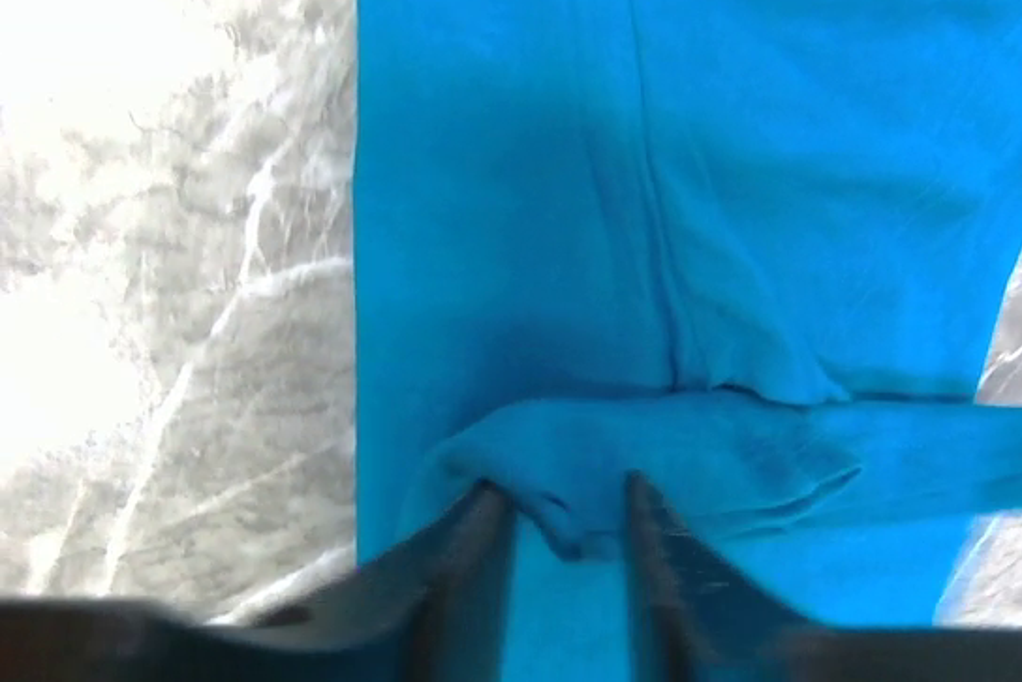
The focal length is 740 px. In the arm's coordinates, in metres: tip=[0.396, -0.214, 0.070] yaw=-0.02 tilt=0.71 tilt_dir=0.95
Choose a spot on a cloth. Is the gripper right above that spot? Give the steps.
Cloth: pixel (696, 196)
Where the gripper would land: (534, 450)
Error right in the image: about 0.051 m
Error up in the image: about 0.054 m
Image right, in the arm's axes = (cos(yaw), sin(yaw)) = (cos(-0.02), sin(-0.02)) = (1.000, -0.020)
Image up, in the arm's axes = (-sin(yaw), cos(yaw)) = (0.020, 1.000)
Move = error right * image right + error up * image up = 0.051 * (1.000, -0.020) + 0.054 * (0.020, 1.000) = (0.052, 0.053) m
Target = tip + move = (0.396, -0.214) + (0.052, 0.053) = (0.448, -0.161) m
Length of the move = sqrt(0.052^2 + 0.053^2) = 0.074 m
Lined up (within 0.02 m)? 0.074 >= 0.02, so no
